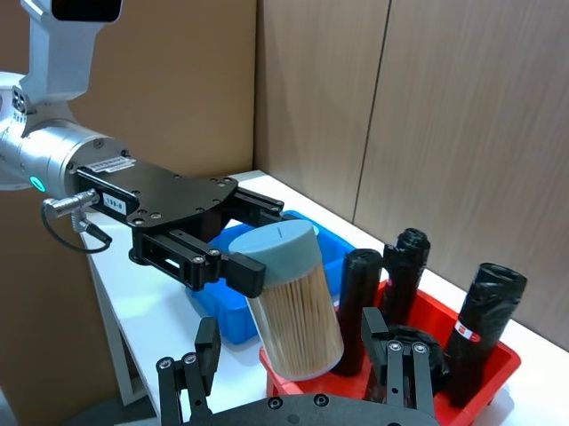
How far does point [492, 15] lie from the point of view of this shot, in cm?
46.5 cm from the camera.
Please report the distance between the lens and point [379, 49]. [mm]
Estimated at 618 mm.
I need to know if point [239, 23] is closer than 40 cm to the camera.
nope
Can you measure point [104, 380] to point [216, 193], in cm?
Roughly 100.9 cm.
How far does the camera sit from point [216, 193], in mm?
228 mm or so.
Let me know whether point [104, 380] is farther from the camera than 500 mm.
yep
